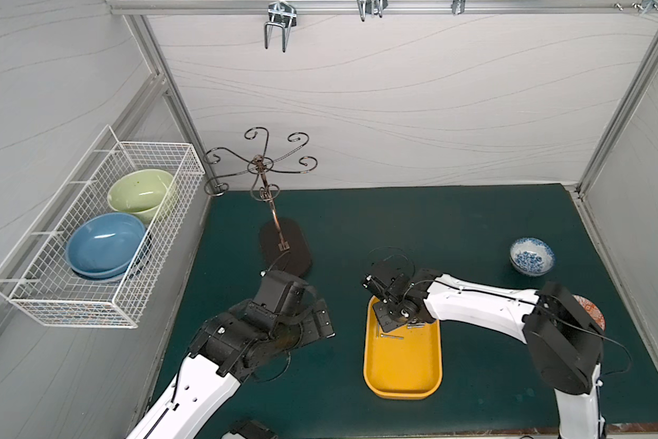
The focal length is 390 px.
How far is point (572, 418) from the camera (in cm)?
59.6
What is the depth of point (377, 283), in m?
0.721
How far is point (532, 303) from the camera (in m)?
0.519
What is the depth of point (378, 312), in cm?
81.9
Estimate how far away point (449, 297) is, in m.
0.607
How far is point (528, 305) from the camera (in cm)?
52.5
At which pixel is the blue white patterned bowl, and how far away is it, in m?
(533, 257), 1.059 m
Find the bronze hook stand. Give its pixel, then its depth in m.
(285, 247), 1.072 m
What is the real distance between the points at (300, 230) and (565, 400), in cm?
77.7
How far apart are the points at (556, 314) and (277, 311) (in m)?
0.400
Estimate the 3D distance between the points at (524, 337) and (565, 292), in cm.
9.3
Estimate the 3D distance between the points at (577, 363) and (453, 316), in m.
0.175
